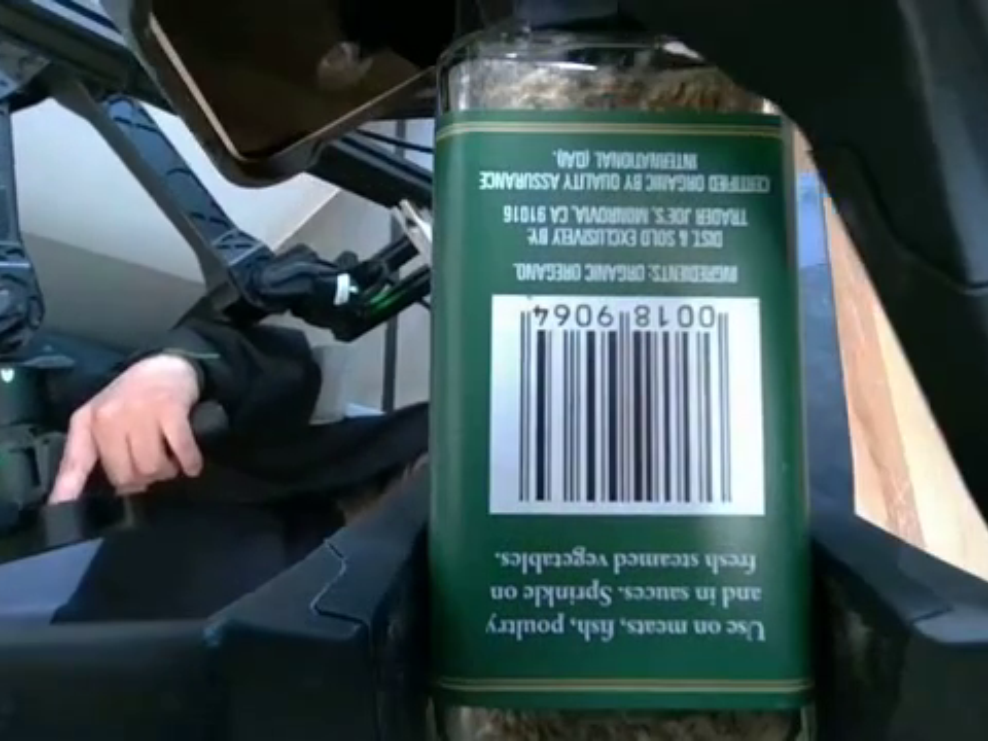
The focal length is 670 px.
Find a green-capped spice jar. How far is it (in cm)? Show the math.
Location: (622, 554)
Edges: (433, 384), (799, 384)
Size in the image = 799 − 433 = 366 px
Real size ≈ 4.2 cm
Distance from the camera = focal length × real size ÷ size in the image = 670 × 4.2 ÷ 366 = 7.7 cm
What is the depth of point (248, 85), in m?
0.092
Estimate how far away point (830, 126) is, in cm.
5.7
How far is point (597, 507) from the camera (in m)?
0.075
